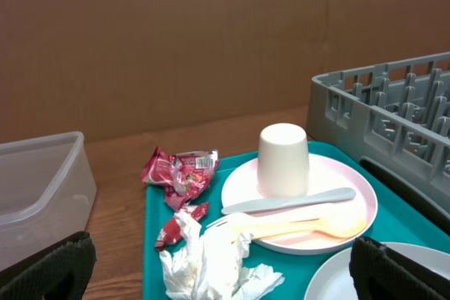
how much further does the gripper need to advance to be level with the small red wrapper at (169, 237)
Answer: 6.1 inches.
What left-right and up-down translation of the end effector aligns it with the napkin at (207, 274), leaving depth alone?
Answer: 0.5 inches left, 4.7 inches down.
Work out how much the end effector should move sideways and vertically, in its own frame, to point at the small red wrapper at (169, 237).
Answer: 2.3 inches left, 5.7 inches down.
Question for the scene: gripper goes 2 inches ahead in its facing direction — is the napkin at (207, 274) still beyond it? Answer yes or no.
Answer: Yes.
